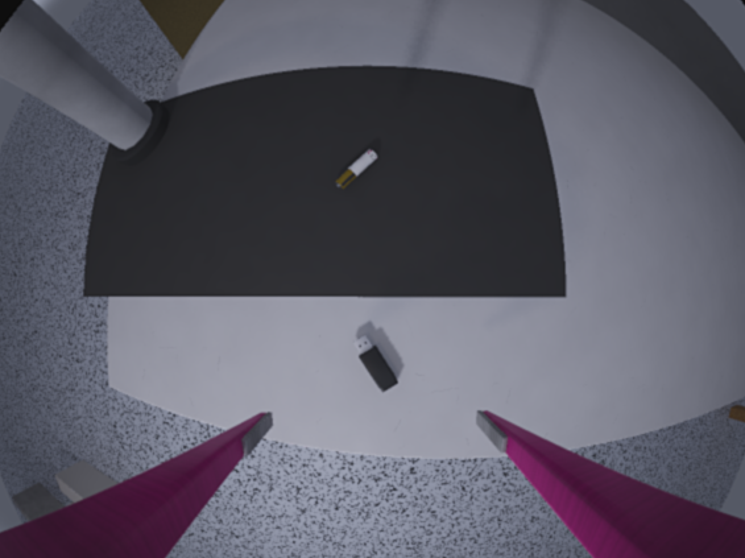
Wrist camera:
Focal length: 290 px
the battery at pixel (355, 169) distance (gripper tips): 20.4 cm.
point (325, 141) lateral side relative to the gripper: Left.
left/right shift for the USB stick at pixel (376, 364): 0.2 cm right.
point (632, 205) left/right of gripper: Right.
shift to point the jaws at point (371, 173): 0.3 cm left, 17.0 cm up.
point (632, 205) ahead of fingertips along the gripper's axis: 12.6 cm.
